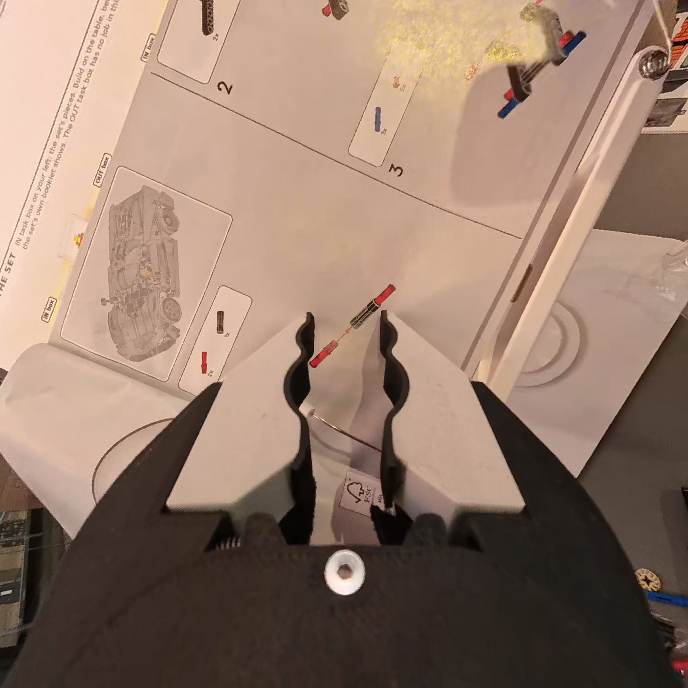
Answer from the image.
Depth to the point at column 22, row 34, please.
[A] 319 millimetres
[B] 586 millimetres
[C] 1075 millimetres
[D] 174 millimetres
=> D
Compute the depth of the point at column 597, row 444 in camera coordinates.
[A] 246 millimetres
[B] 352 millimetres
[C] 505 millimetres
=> A
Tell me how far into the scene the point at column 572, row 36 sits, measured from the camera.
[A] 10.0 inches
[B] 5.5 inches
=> B
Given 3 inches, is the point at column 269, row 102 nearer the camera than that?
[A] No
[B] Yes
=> A
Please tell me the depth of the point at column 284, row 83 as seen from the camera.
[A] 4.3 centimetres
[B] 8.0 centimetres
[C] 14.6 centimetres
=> C
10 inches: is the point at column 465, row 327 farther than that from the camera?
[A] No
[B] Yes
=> A
